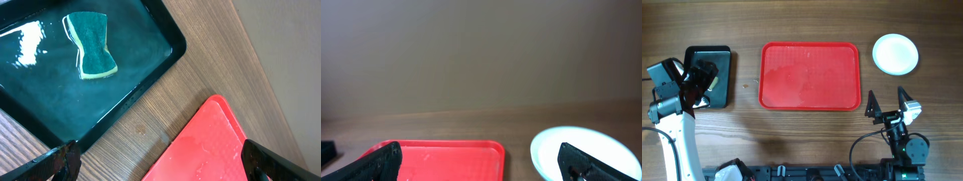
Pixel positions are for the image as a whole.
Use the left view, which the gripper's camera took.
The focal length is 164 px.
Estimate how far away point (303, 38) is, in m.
0.389
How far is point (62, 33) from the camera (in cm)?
23.4
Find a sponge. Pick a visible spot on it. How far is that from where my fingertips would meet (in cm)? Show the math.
Where the fingertips would meet: pixel (159, 148), depth ≈ 9.5 cm
Sponge: pixel (93, 45), depth ≈ 22.9 cm
Forward = object depth − fingertip depth = 22.9 − 9.5 = 13.4 cm
Right of the fingertips ≈ -9.5 cm
Down from the fingertips ≈ -9.7 cm
Total distance = √(forward² + right² + down²) = √(13.4² + (-9.5)² + (-9.7)²) = 19.1 cm
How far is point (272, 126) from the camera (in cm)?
54.0
